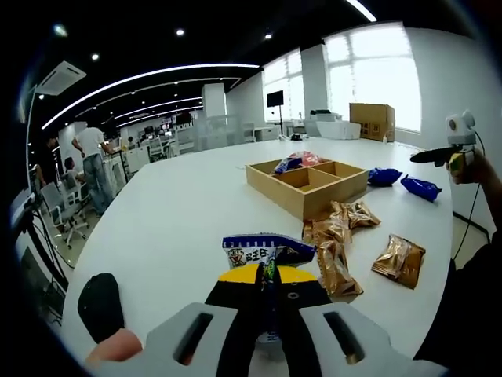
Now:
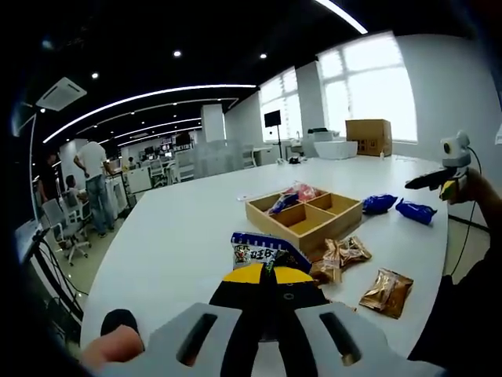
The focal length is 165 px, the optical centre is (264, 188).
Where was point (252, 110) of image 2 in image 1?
[255, 90]
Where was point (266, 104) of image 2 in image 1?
[269, 85]
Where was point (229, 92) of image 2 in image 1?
[231, 71]
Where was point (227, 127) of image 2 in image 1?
[229, 107]
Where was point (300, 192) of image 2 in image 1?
[303, 158]
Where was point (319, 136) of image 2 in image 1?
[322, 117]
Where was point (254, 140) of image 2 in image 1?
[256, 119]
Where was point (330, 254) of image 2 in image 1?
[338, 214]
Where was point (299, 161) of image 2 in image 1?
[301, 138]
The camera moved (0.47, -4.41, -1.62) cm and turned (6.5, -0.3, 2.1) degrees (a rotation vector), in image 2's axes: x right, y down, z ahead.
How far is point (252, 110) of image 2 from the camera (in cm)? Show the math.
Same point in image 1: (255, 90)
Lens distortion: too large to triangulate
Estimated depth ≈ 495.7 cm
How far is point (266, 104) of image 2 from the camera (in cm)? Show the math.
Same point in image 1: (269, 85)
Lens distortion: too large to triangulate
Estimated depth ≈ 439.8 cm
